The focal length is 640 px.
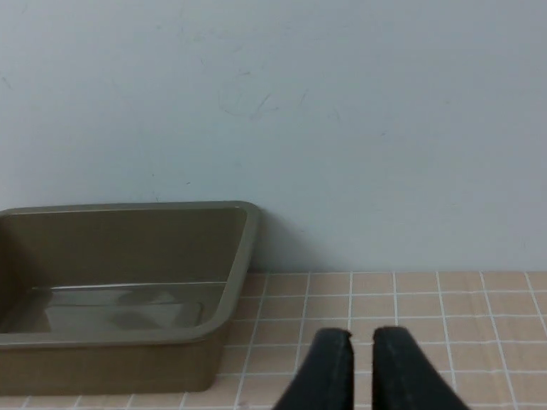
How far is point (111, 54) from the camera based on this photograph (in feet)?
2.132

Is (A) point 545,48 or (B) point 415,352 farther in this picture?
(A) point 545,48

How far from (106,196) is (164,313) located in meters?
0.149

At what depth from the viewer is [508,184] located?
0.643 m

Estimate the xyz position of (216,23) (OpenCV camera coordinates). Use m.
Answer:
(-0.053, -0.170, 0.615)

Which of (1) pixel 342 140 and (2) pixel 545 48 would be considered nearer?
(2) pixel 545 48

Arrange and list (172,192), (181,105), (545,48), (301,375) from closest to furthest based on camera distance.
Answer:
(301,375) → (545,48) → (181,105) → (172,192)

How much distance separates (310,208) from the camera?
699mm

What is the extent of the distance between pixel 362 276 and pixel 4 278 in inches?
15.20

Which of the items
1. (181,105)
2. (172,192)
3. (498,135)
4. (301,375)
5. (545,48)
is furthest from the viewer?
(172,192)

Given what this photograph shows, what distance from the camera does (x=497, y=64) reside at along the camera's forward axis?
0.585 m

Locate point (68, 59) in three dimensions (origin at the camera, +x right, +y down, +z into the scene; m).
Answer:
(-0.200, -0.143, 0.660)

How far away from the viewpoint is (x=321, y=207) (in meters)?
0.695

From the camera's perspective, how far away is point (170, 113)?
671 mm

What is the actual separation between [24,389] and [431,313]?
386 mm

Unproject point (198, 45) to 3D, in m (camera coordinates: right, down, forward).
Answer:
(-0.071, -0.153, 0.629)

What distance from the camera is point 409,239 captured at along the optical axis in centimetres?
69.6

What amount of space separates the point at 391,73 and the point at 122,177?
0.313m

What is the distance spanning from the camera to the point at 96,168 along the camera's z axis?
720mm

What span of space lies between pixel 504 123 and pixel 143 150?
1.220 feet

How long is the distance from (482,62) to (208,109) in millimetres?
272

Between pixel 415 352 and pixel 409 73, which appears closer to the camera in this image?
pixel 415 352

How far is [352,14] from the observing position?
0.587m
